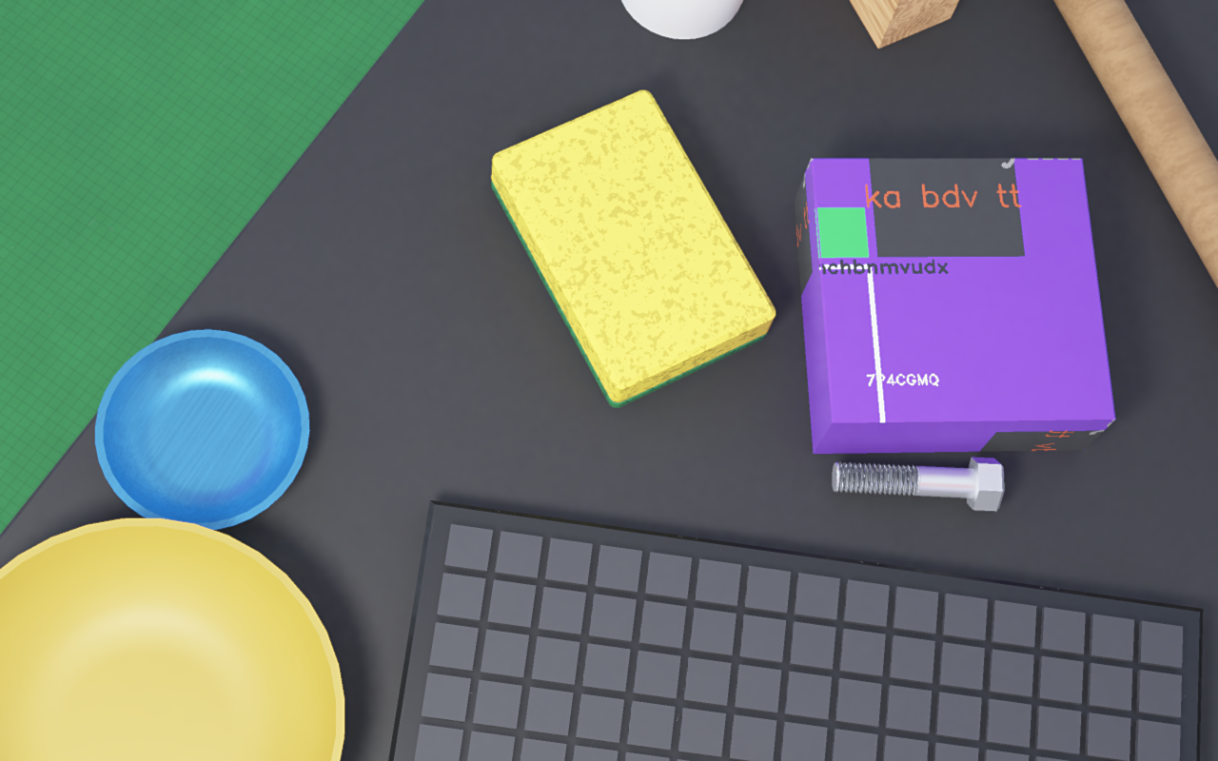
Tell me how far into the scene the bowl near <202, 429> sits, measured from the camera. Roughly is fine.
76 centimetres or so.

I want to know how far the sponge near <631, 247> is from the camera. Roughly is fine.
78 centimetres or so.

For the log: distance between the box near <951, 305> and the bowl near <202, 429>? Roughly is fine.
Best guess: 29 centimetres.

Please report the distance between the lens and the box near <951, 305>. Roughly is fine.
That's 76 centimetres.

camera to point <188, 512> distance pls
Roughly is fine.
About 74 centimetres.

